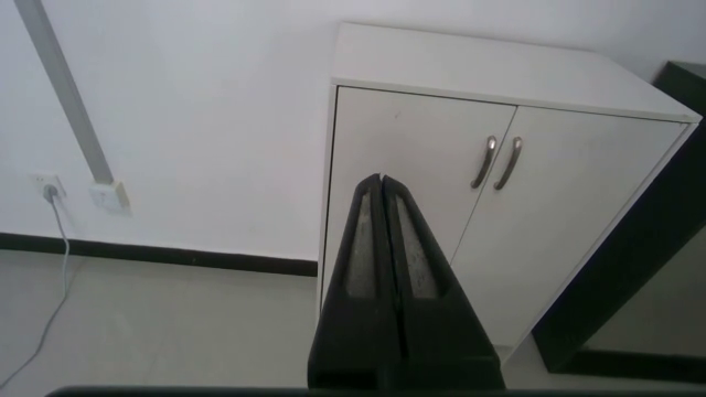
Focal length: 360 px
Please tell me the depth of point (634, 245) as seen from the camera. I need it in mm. 696 millimeters
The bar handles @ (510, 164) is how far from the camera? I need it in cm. 50.9 centimeters
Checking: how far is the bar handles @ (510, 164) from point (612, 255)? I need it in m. 0.433 meters
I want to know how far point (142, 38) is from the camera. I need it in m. 0.675 meters
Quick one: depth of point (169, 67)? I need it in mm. 709 millimeters
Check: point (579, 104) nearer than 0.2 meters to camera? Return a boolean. False
